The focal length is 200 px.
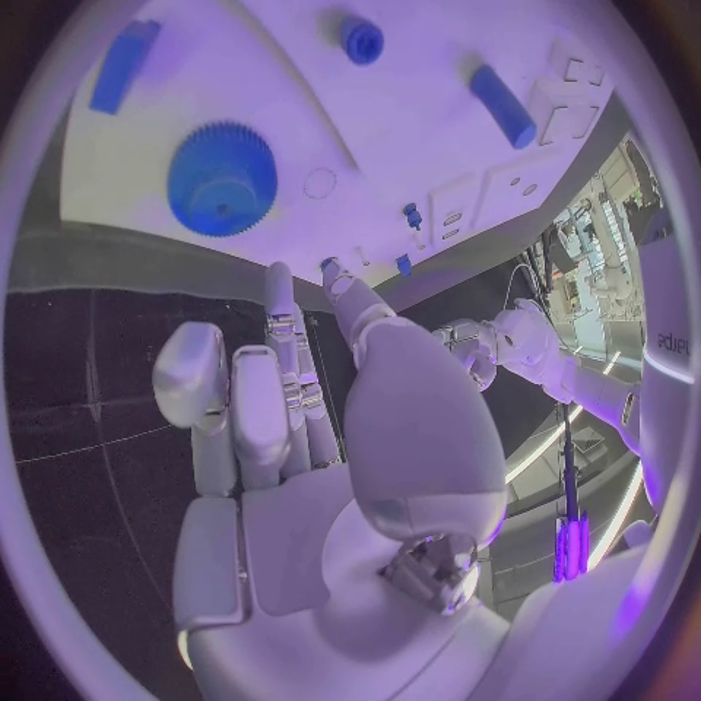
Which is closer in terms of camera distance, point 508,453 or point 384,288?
point 384,288

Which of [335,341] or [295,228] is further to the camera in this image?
[335,341]

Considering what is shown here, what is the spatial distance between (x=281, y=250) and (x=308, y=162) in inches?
3.33

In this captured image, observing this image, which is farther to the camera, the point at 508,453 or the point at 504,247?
the point at 508,453

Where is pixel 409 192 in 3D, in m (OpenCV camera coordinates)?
(0.059, -0.113, 0.149)

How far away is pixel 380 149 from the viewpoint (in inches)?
3.73

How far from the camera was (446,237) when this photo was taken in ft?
0.78

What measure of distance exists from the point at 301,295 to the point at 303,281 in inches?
1.84

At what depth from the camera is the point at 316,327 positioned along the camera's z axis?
114.2 centimetres

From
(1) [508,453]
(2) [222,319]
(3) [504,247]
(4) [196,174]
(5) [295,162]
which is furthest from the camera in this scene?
(1) [508,453]

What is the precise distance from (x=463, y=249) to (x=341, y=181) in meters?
0.30

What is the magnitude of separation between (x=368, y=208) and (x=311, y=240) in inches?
2.30

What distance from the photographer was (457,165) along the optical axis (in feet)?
0.41

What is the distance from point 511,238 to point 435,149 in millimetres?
382

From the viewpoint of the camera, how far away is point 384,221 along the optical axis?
0.18 metres

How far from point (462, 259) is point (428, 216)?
239 mm

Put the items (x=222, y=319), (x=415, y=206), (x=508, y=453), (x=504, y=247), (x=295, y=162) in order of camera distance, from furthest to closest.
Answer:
(x=508, y=453)
(x=222, y=319)
(x=504, y=247)
(x=415, y=206)
(x=295, y=162)

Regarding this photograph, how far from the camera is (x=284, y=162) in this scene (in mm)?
93

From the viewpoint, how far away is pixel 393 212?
17.3cm

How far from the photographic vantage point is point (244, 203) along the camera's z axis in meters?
0.09

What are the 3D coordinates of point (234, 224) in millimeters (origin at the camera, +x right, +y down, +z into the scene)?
(-63, -58, 94)

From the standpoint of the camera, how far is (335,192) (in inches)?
5.11

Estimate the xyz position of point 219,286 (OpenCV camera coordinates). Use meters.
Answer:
(-0.134, -0.055, 0.185)
